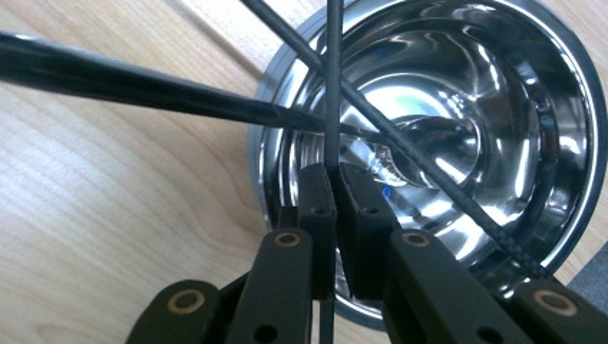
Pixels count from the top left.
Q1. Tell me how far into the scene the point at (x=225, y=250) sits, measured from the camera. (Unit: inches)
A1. It's about 6.5 in away.

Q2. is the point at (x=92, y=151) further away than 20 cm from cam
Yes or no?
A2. No.

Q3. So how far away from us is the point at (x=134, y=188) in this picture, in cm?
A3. Around 15.6 cm.

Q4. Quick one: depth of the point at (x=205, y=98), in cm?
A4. That's 8.6 cm.

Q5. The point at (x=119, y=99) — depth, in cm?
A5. 7.3 cm from the camera.

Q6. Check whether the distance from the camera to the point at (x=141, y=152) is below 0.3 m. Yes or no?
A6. Yes.

